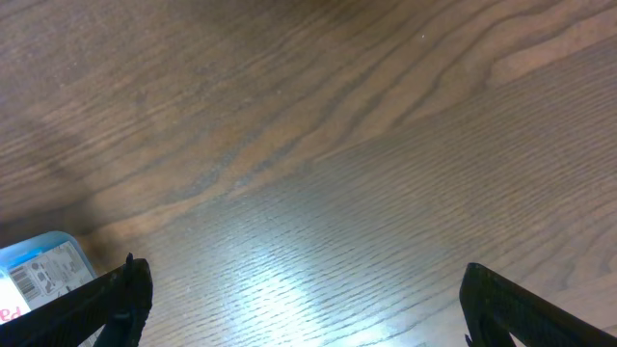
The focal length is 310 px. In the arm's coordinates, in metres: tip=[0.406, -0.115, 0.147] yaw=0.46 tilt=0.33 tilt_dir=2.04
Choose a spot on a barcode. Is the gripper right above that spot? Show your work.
Barcode: pixel (22, 280)
Where the gripper would land: (307, 196)
Gap right in the picture ≈ -0.189 m
Gap up in the picture ≈ -0.048 m
Picture right, in the arm's axes = (cos(yaw), sin(yaw)) = (cos(0.46), sin(0.46)) = (0.896, 0.444)
Picture up, in the arm's axes = (-sin(yaw), cos(yaw)) = (-0.444, 0.896)
Move = gap right × picture right + gap up × picture up = -0.189 × (0.896, 0.444) + (-0.048) × (-0.444, 0.896) = (-0.148, -0.127) m
New position = tip + move = (0.406, -0.115) + (-0.148, -0.127) = (0.258, -0.242) m
Distance to move = √((-0.148)² + (-0.127)²) = 0.195 m
Lined up (within 0.02 m)? 0.195 ≥ 0.02, so no
